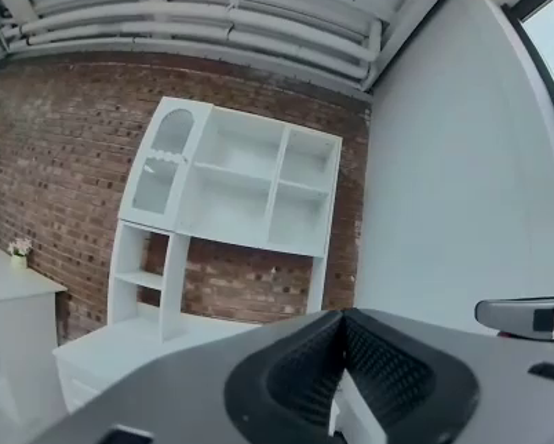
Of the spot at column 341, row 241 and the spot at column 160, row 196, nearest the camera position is the spot at column 160, row 196.
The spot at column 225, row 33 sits 108 cm from the camera.
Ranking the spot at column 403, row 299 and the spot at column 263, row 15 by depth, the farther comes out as the spot at column 263, row 15.
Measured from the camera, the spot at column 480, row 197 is 43 cm away.
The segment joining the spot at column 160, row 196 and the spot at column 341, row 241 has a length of 104 cm.
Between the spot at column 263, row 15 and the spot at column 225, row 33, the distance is 29 cm.
